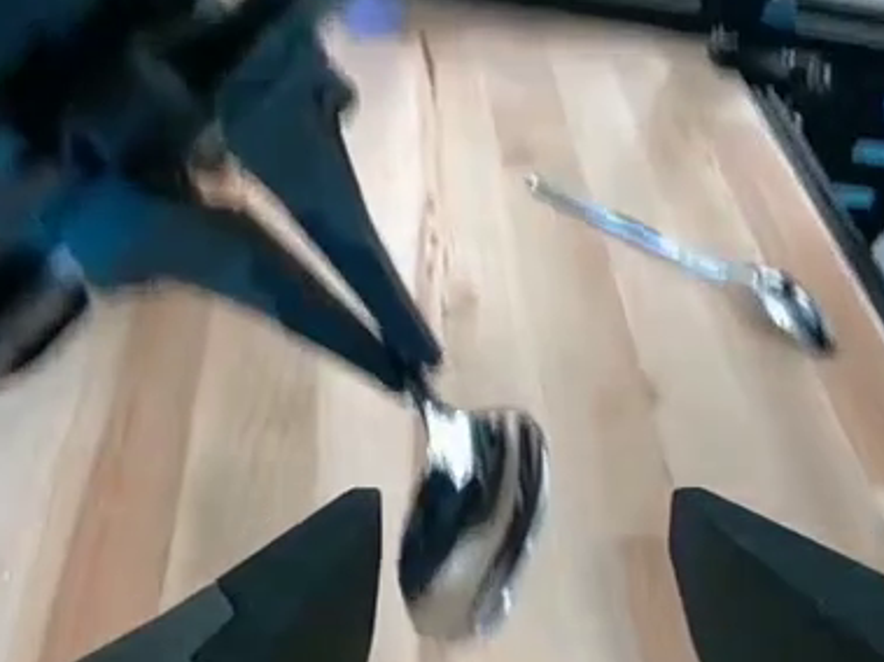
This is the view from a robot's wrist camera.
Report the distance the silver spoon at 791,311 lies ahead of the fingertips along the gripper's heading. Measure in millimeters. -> roughly 248 mm
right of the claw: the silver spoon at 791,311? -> yep
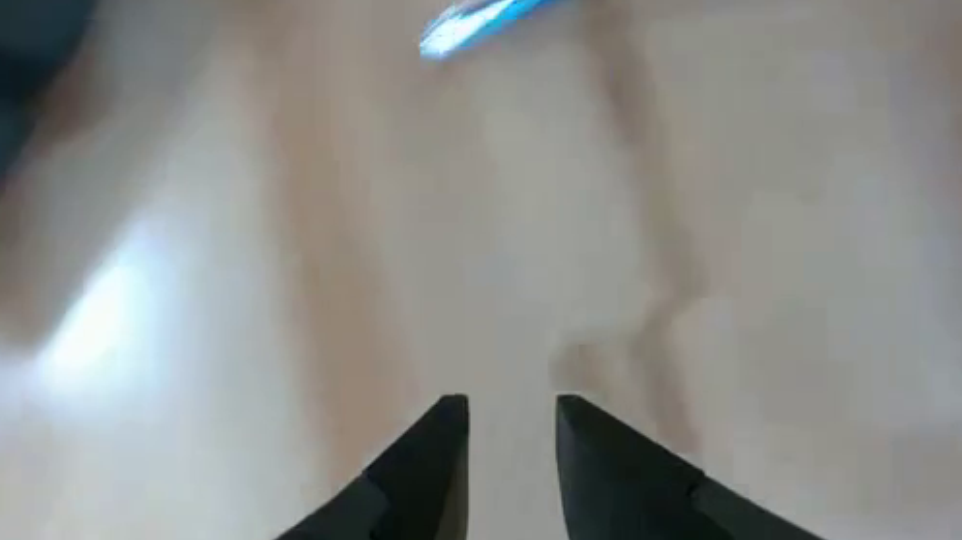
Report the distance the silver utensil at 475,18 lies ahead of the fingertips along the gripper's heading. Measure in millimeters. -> roughly 114 mm
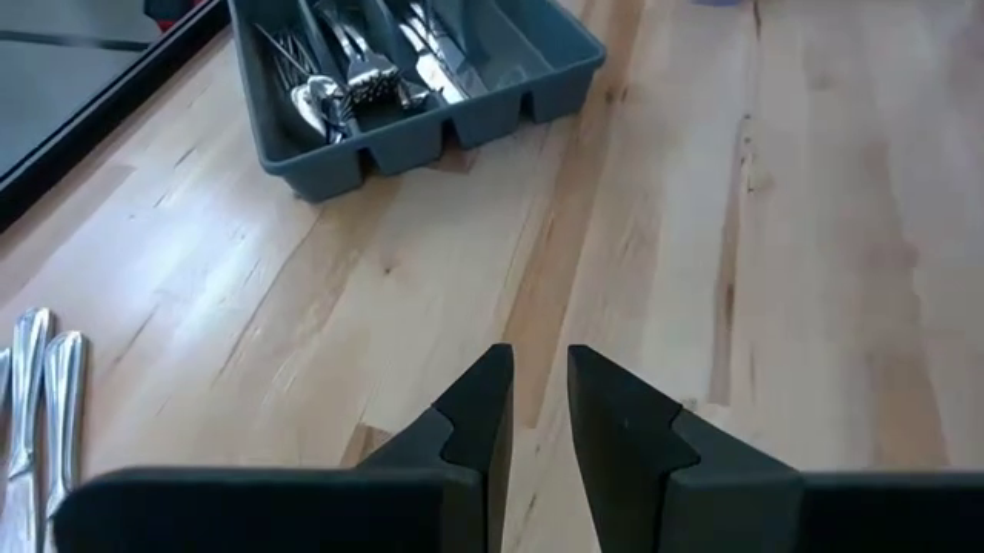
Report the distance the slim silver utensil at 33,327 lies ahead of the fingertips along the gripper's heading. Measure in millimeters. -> roughly 173 mm
